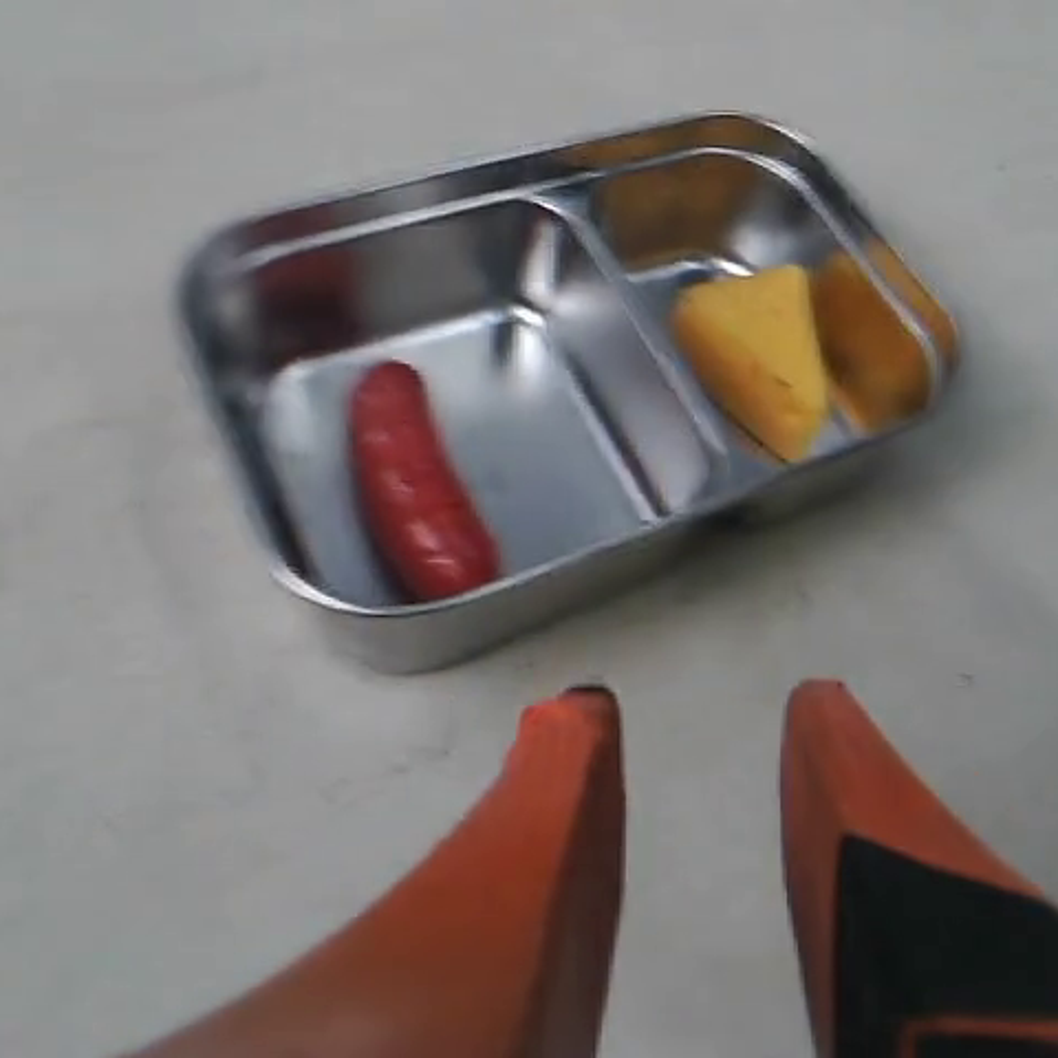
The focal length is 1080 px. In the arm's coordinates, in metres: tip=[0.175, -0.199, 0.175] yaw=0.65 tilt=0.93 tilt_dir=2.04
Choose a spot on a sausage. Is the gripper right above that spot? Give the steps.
Sausage: pixel (424, 523)
Going straight down, the gripper lands at: (518, 986)
Gap right in the picture ≈ -0.038 m
Gap up in the picture ≈ 0.117 m
Picture right, in the arm's axes = (cos(yaw), sin(yaw)) = (cos(0.65), sin(0.65)) = (0.796, 0.605)
Picture up, in the arm's axes = (-sin(yaw), cos(yaw)) = (-0.605, 0.796)
Move = gap right · picture right + gap up · picture up = -0.038 · (0.796, 0.605) + 0.117 · (-0.605, 0.796) = (-0.101, 0.070) m
Goal = tip + move = (0.175, -0.199) + (-0.101, 0.070) = (0.074, -0.129) m
Distance to move = √((-0.101)² + 0.070²) = 0.123 m
Lined up (within 0.02 m)? 0.123 ≥ 0.02, so no
